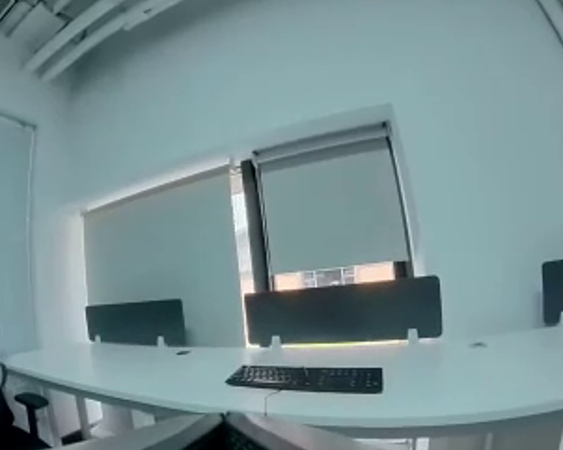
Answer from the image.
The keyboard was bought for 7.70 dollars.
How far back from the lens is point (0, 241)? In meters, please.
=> Its depth is about 1.24 m.
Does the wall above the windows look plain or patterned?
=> Plain, with no pattern
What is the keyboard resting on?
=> A white desk
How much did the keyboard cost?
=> The keyboard cost 7.70 dollars.
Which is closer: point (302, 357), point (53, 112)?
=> The nearer one is point (302, 357).
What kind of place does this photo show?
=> It shows an office with white walls and windows covered by roller blinds.
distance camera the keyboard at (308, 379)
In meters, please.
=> Looks like 0.69 m.
